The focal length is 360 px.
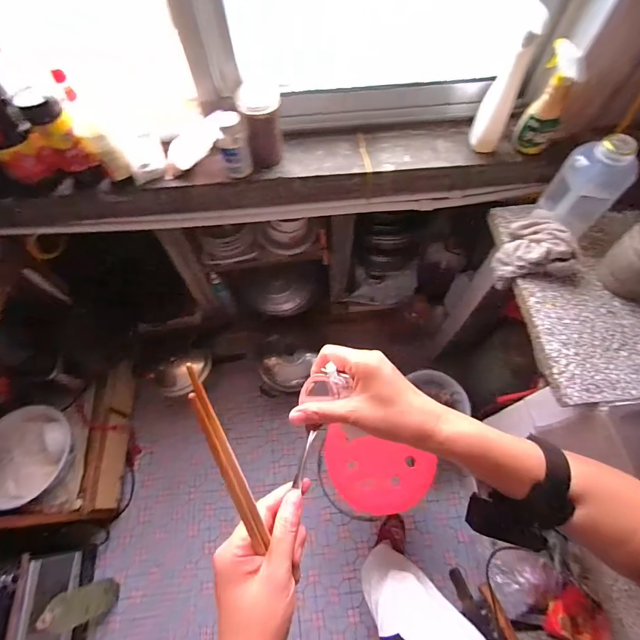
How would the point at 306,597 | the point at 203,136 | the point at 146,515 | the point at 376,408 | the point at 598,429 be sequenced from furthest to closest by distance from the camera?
the point at 146,515 > the point at 306,597 > the point at 203,136 > the point at 598,429 > the point at 376,408

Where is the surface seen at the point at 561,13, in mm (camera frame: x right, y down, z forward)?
(473, -600, 703)

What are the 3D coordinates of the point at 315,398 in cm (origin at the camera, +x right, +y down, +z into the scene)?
(-0.5, 7.7, 35.5)

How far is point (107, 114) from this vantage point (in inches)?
28.29

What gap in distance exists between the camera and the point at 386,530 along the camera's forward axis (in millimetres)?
1240

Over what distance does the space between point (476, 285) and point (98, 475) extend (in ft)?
4.520

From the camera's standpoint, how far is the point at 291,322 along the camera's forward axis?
1498mm

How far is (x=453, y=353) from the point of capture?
1.320 meters

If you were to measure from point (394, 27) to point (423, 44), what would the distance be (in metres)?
0.070

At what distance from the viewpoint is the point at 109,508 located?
122.7 cm

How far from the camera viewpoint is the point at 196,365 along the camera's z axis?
1352 millimetres

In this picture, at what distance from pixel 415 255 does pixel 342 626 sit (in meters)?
1.250

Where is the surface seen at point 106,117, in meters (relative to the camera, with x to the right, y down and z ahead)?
(-0.428, -0.405, 0.720)

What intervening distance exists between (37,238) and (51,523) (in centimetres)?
81.6

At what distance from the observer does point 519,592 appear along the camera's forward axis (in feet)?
3.323

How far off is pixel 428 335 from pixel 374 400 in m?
1.129

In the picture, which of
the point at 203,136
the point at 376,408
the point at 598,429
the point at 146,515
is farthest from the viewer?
the point at 146,515

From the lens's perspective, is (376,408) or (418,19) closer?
(376,408)

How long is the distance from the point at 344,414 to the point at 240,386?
1222 mm

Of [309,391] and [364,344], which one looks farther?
[364,344]

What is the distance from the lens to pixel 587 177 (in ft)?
2.326

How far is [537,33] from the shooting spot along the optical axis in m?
0.614

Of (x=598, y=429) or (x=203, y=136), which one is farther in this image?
(x=203, y=136)
